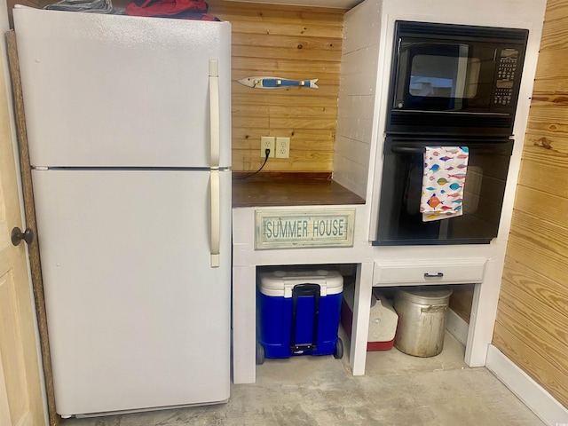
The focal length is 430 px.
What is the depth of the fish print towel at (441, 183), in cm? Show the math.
Edge pixels: (446, 146), (441, 219)
True size ≈ 31.3 cm
Size in the image = sqrt((446 - 441)^2 + (219 - 146)^2) = 73 px
Depth = focal length * true size / size in the image = 430 * 31.3 / 73 = 184.4 cm
